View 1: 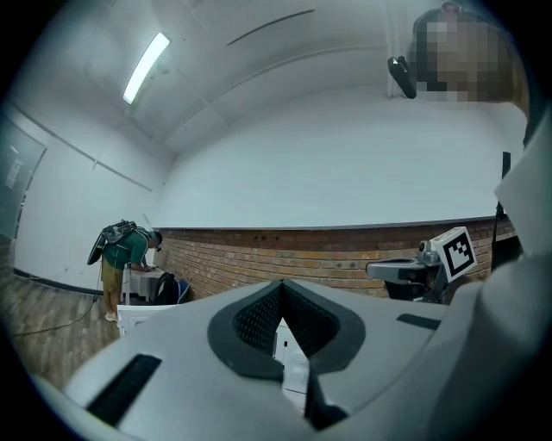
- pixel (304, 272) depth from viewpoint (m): 0.8
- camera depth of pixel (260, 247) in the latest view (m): 1.0
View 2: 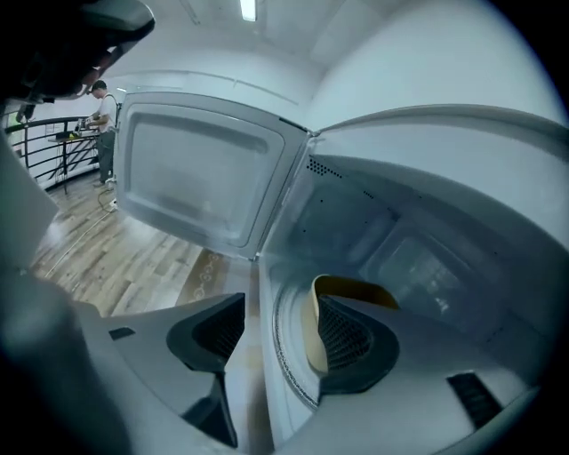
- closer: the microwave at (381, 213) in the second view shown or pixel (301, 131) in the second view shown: pixel (301, 131) in the second view shown
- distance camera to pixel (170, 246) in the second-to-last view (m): 1.6
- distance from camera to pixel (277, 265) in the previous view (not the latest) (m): 0.9
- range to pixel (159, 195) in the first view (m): 2.1
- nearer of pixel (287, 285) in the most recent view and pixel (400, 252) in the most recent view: pixel (287, 285) in the most recent view
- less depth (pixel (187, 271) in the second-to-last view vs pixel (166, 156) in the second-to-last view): pixel (187, 271) in the second-to-last view
